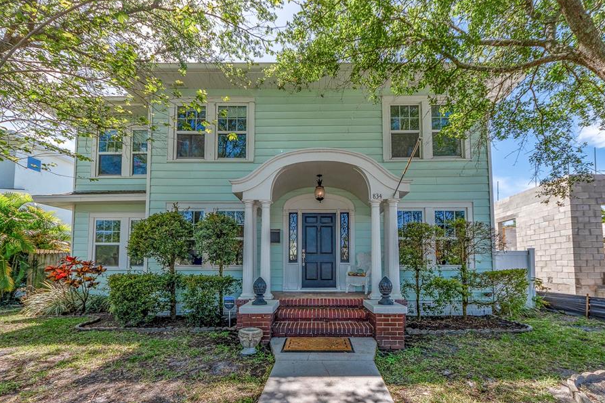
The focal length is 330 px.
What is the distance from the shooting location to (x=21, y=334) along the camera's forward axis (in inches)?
247

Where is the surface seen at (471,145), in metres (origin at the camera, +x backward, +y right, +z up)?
(-7.61, 4.02, 1.32)

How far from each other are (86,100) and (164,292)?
393 cm

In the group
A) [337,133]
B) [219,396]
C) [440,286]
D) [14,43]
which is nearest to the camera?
[219,396]

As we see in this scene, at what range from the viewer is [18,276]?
9.47 metres

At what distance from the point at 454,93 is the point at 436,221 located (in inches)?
118

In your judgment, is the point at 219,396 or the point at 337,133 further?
the point at 337,133

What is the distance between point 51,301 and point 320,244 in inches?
253

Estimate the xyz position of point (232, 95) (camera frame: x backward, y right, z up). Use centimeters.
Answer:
(-820, -172, 261)

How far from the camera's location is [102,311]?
318 inches

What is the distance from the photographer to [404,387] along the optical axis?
3.81 m

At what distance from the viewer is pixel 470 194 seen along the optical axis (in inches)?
298

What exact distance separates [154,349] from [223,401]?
232 cm

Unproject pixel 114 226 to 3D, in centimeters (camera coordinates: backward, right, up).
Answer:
(-865, -477, -64)

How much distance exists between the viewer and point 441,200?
759 centimetres

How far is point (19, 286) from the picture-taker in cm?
964

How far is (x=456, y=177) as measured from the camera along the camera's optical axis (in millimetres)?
7626

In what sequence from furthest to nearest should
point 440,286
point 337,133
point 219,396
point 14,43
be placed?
point 337,133
point 440,286
point 14,43
point 219,396

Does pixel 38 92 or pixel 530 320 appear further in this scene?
pixel 530 320

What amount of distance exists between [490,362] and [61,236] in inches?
473

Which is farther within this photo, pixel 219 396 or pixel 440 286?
pixel 440 286

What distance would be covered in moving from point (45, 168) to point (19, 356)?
9.85ft

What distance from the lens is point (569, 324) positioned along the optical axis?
6.73 metres
